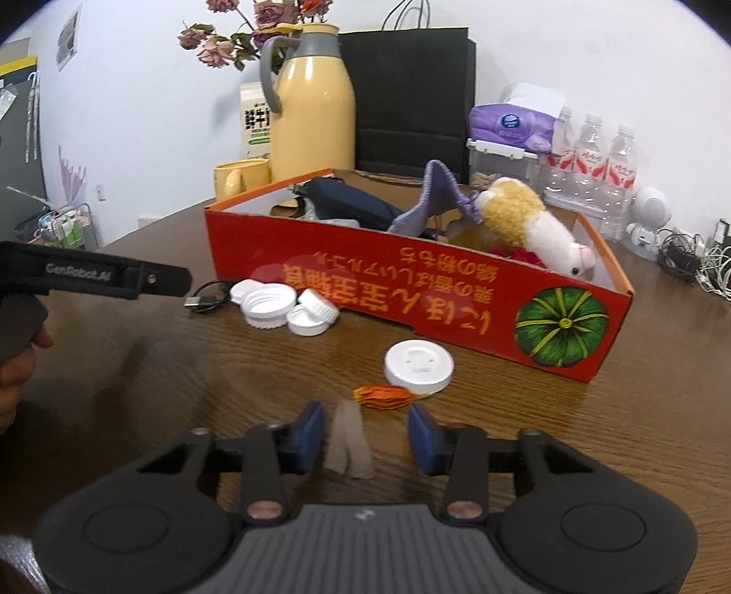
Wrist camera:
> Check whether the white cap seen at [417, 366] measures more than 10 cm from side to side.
no
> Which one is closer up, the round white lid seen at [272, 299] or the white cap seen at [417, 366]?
the white cap
